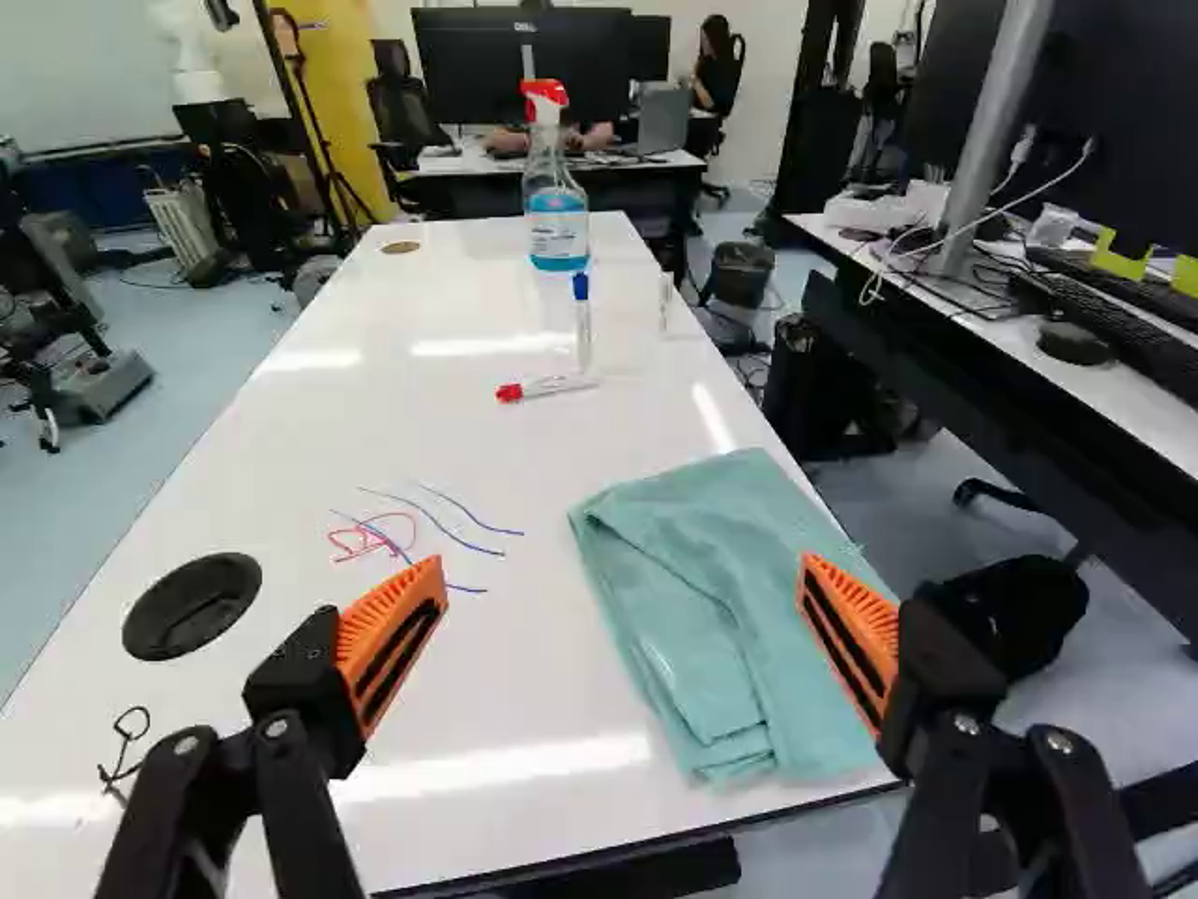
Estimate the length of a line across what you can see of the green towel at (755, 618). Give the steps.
Actual size ≈ 23.9 cm
Edges: (688, 465), (825, 778)
Apparent size = √((825 - 688)² + (778 - 465)²) = 342 px
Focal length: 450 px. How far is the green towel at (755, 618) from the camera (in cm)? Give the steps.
Distance = focal length · actual size / apparent size = 450 · 23.9 / 342 = 31.4 cm
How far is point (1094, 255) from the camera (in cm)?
70.1
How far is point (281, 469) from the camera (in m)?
0.435
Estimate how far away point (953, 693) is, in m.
0.103
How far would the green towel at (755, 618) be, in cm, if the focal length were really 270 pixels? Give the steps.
Distance = focal length · actual size / apparent size = 270 · 23.9 / 342 = 18.9 cm
